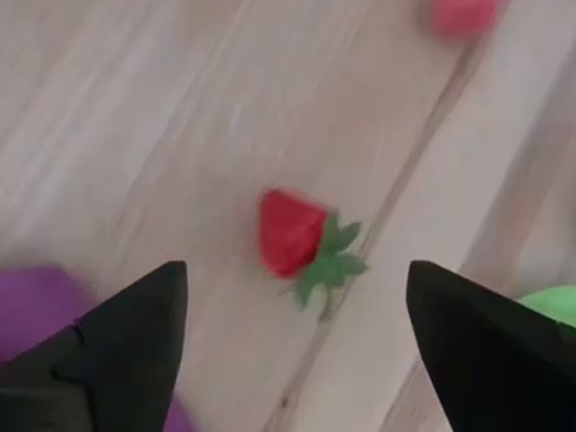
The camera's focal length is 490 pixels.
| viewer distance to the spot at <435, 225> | 21.9 centimeters. |
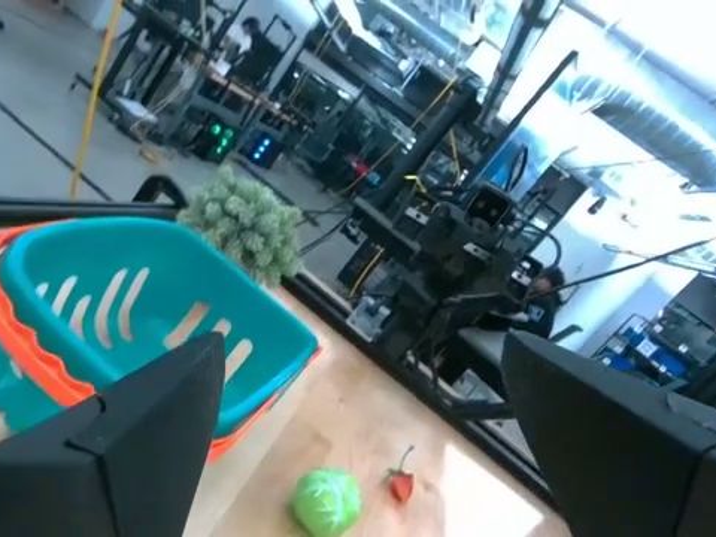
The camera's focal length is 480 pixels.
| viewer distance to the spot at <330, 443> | 47.0 centimeters. |
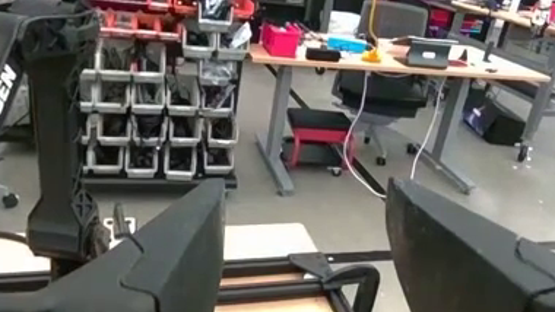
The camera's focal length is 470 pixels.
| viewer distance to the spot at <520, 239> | 7.7 centimeters. |
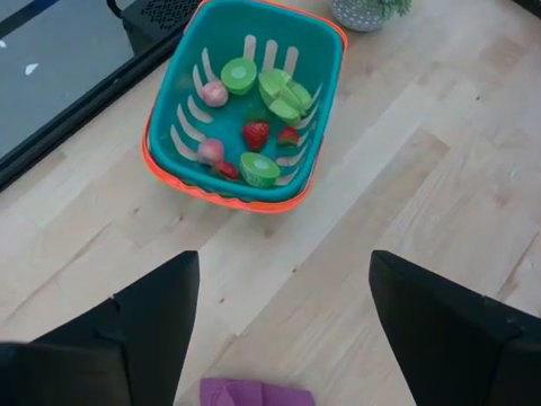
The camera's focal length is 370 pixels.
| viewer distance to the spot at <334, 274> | 40.7 centimeters. |
